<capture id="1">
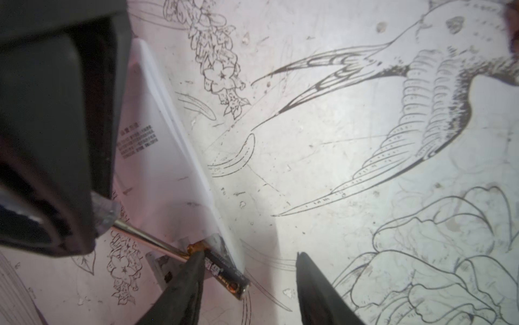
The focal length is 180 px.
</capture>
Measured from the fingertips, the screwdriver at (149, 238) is 5.3 centimeters away.
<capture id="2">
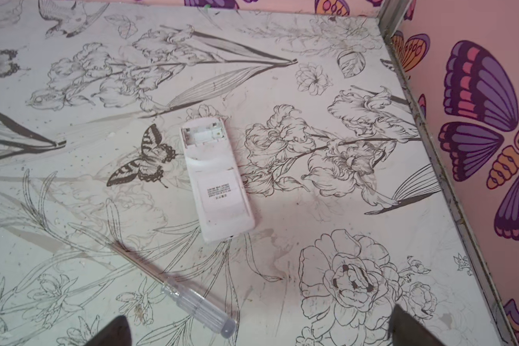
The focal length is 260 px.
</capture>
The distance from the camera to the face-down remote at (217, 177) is 29.3 centimeters.
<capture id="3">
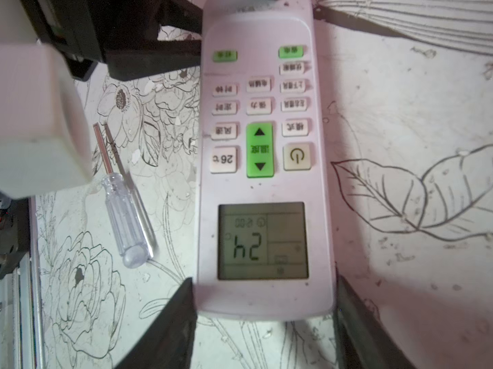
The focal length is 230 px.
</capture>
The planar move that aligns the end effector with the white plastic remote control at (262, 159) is 0.1 centimeters right and 4.4 centimeters up.
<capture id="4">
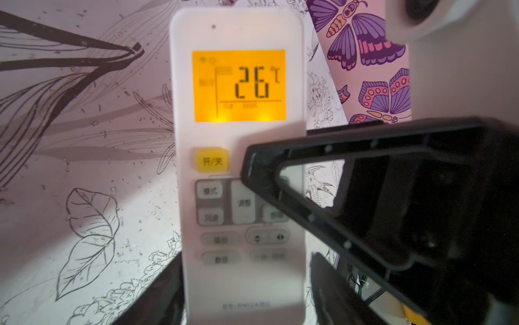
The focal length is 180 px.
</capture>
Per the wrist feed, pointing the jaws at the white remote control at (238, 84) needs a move up.
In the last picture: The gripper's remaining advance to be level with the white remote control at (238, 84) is 1.1 centimeters.
